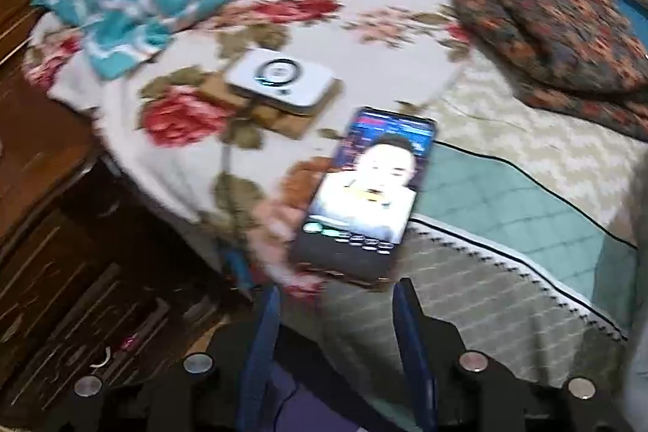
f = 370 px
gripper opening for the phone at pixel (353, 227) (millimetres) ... 66
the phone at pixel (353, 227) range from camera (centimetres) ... 24
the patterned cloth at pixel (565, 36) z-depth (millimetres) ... 289
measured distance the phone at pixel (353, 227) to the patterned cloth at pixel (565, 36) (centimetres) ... 28
